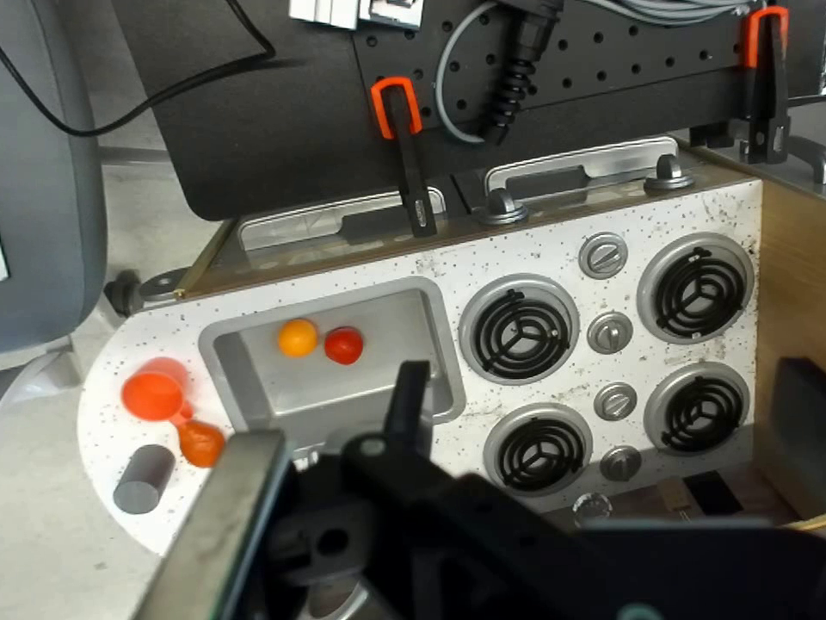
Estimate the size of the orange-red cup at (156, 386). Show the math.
Actual size ≈ 6.5 cm
Edge pixels: (156, 358), (156, 421)
Size in the image = 421 - 358 = 63 px
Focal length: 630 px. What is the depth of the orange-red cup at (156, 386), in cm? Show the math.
Distance from the camera = focal length · actual size / size in the image = 630 · 6.5 / 63 = 65.0 cm
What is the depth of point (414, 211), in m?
0.472
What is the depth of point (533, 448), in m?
0.737
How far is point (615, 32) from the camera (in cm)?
46.7
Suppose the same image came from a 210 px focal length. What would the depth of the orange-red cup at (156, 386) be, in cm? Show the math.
Distance from the camera = focal length · actual size / size in the image = 210 · 6.5 / 63 = 21.7 cm
